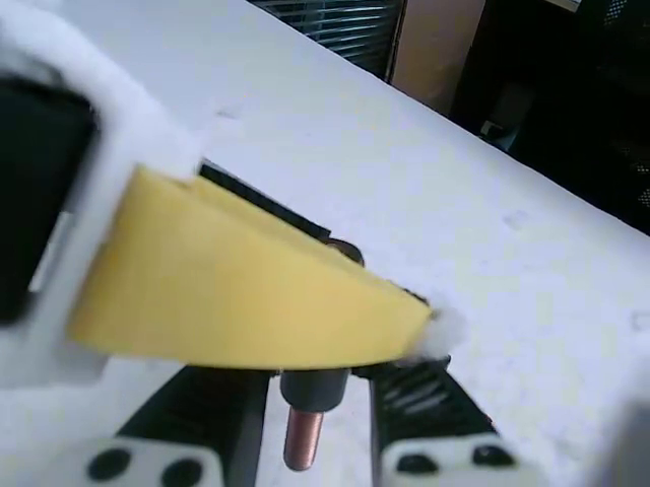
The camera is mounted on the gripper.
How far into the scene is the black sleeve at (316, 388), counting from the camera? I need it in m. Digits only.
0.121
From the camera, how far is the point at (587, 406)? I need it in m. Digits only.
0.253
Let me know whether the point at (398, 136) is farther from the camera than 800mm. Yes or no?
No.
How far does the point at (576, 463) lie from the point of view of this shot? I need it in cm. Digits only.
22.5
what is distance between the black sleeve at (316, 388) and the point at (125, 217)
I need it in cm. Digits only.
7.6
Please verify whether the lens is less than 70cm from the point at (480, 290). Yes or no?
Yes.
